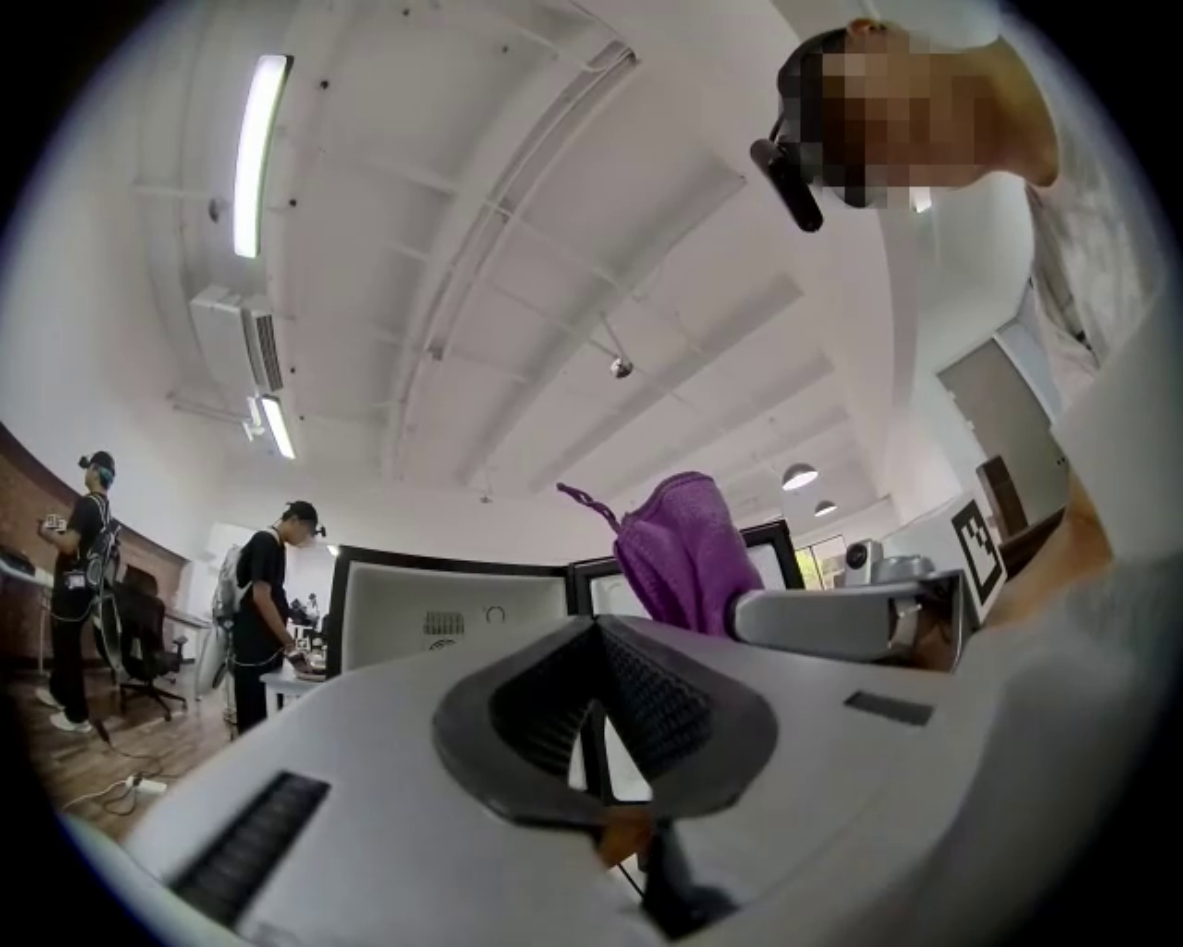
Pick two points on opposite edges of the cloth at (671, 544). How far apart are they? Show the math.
Actual size ≈ 6.4 cm
Endpoints: (624, 577), (727, 507)
Size in pixels = √((727 - 624)² + (577 - 507)²) = 125 px
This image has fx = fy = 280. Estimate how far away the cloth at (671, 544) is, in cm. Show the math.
Distance from the camera = focal length × actual size / size in pixels = 280 × 6.4 / 125 = 14.3 cm
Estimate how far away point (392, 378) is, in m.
2.685
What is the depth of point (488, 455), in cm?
430.1
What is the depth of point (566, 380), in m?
3.269
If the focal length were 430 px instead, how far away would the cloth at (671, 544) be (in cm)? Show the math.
Distance from the camera = focal length × actual size / size in pixels = 430 × 6.4 / 125 = 22.0 cm
